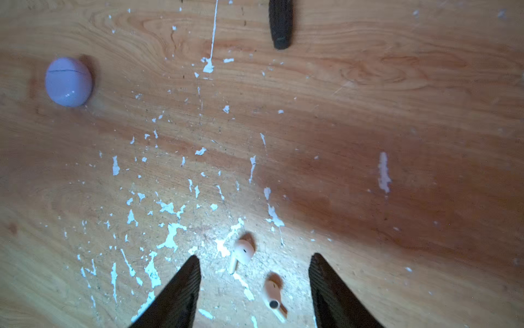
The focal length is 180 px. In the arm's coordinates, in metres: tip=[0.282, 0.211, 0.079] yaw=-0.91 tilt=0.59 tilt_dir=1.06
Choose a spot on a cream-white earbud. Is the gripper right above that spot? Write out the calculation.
Cream-white earbud: at (243, 252)
Spot straight below the gripper: (273, 227)
Offset right in the image ≈ -0.023 m
Offset up in the image ≈ -0.016 m
Image right, in the arm's axes = (cos(yaw), sin(yaw)) = (cos(-0.91), sin(-0.91)) = (0.614, -0.790)
Image up, in the arm's axes = (-sin(yaw), cos(yaw)) = (0.790, 0.614)
Move = offset right × image right + offset up × image up = -0.023 × (0.614, -0.790) + (-0.016) × (0.790, 0.614) = (-0.027, 0.008) m
Goal = tip + move = (0.282, 0.211) + (-0.027, 0.008) = (0.255, 0.219) m
Length of the move = √((-0.027)² + 0.008²) = 0.028 m
Lined up (within 0.02 m)? 0.028 ≥ 0.02, so no
